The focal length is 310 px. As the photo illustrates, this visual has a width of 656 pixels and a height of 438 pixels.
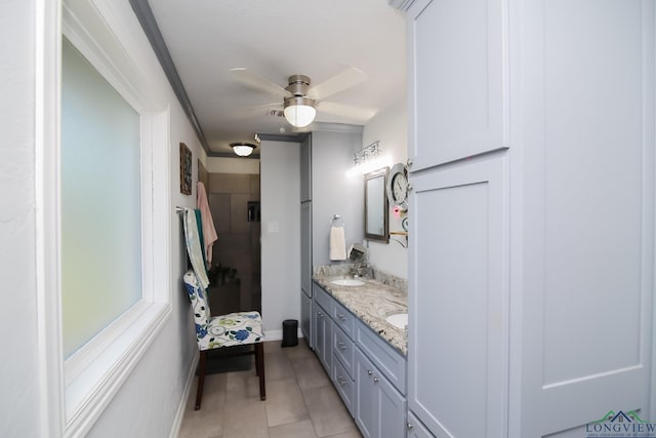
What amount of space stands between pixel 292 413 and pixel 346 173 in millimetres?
2149

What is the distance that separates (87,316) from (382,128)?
242 centimetres

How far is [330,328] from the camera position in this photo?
8.37 ft

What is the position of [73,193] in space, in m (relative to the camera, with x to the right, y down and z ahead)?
(-0.87, -0.09, 1.05)

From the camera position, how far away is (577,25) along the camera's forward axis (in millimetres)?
865

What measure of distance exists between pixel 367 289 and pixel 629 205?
5.93 ft

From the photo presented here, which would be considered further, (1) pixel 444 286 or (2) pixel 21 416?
(1) pixel 444 286

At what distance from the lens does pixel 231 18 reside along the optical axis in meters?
1.43

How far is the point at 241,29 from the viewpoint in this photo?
1508 millimetres

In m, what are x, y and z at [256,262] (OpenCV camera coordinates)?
(-1.06, 0.64, 4.59)

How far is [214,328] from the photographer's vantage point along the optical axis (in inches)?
93.8

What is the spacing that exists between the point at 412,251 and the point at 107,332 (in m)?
1.30

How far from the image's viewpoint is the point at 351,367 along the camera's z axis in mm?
2092

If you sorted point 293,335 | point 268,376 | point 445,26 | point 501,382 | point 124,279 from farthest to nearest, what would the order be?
point 293,335
point 268,376
point 124,279
point 445,26
point 501,382

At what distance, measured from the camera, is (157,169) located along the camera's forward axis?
5.72 ft

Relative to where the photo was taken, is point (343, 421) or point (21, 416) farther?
point (343, 421)

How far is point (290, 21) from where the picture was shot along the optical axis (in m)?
1.45

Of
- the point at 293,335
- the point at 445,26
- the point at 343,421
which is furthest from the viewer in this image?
the point at 293,335

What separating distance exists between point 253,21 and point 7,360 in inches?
59.0

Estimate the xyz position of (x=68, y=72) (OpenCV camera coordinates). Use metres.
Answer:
(-0.87, -0.49, 1.02)

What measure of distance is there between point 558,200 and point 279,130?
9.47ft

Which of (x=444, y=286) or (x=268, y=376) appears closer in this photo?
(x=444, y=286)

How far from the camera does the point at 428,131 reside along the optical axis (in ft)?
3.73
